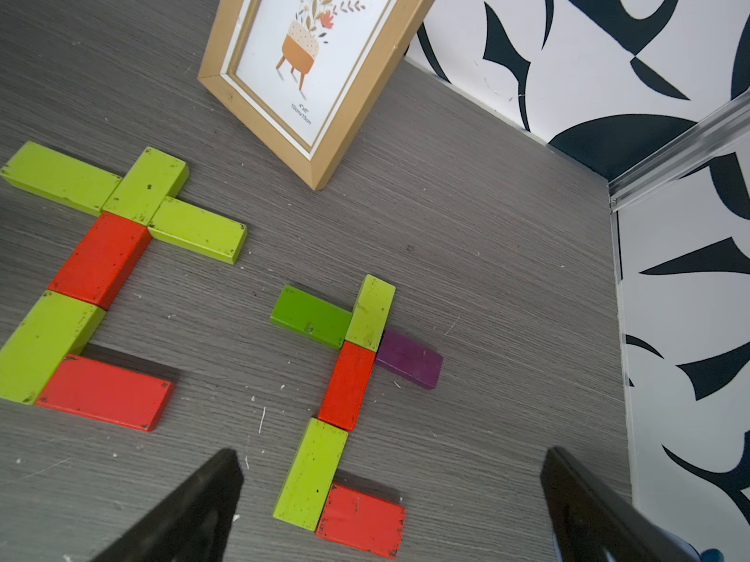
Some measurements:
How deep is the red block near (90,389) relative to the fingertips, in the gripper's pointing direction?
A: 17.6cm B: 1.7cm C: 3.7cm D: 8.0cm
D
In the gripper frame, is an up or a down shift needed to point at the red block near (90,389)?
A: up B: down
B
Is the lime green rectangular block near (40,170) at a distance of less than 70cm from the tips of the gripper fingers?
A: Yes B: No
A
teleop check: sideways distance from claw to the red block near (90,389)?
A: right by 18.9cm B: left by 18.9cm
B
